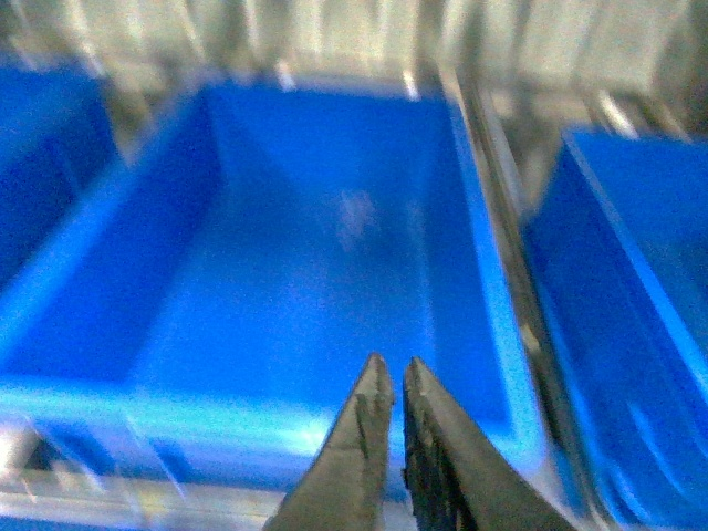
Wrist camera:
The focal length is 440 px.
camera range to the surface at (x=696, y=458):
30 centimeters
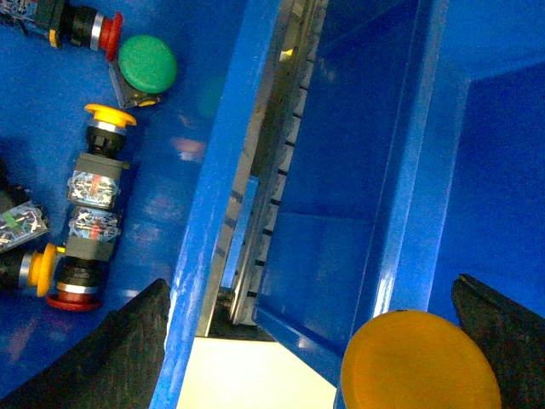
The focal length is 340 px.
camera range to the surface at (x=94, y=250):
24 centimeters
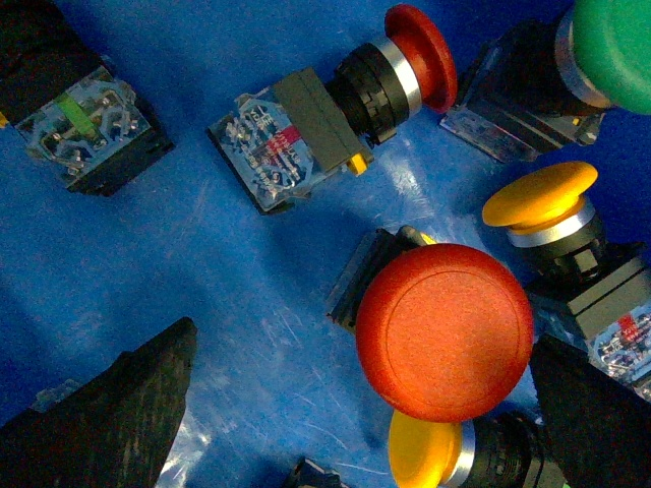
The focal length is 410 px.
camera range to the surface at (x=209, y=183):
15 centimeters
